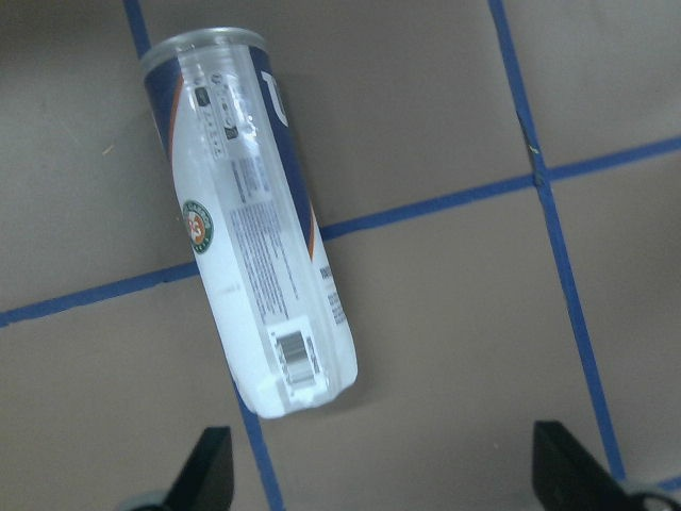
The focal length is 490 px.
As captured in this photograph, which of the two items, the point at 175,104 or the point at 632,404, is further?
the point at 632,404

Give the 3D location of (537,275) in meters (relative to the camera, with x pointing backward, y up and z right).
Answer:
(-0.371, -0.013, 0.147)

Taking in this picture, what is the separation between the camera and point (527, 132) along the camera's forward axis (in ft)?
1.207

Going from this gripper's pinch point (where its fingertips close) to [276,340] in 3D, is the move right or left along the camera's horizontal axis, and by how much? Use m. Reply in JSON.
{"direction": "left", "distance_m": 0.051}

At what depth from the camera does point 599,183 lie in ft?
1.219

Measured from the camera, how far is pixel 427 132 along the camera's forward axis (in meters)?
0.364

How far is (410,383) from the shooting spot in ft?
1.204

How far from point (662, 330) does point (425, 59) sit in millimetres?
273

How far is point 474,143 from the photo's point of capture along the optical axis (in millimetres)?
366

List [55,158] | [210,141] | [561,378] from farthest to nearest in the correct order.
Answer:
[561,378] > [55,158] > [210,141]

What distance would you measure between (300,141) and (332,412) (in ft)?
0.658

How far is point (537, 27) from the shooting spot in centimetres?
36.6

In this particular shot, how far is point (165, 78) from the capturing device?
284 mm

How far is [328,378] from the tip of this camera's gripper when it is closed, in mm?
139

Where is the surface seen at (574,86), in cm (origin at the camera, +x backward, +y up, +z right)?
(-36.9, 12.8, 17.4)

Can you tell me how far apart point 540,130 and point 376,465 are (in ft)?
0.912

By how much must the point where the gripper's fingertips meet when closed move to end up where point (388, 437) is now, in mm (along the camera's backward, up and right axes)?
(-207, -76, 23)

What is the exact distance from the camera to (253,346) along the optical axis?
0.294m

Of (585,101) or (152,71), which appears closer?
(152,71)

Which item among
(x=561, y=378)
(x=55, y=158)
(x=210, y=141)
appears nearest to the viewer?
(x=210, y=141)

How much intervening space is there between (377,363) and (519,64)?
0.246 meters

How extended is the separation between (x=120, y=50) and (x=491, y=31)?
0.269 meters

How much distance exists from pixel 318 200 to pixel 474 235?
11.8 centimetres

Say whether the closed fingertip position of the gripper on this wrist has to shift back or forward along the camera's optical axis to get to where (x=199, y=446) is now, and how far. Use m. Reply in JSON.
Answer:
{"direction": "back", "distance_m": 0.028}

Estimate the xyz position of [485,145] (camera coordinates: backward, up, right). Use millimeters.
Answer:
(-366, 83, 107)

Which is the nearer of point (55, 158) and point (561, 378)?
point (55, 158)

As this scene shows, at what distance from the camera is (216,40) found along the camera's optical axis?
0.938 feet
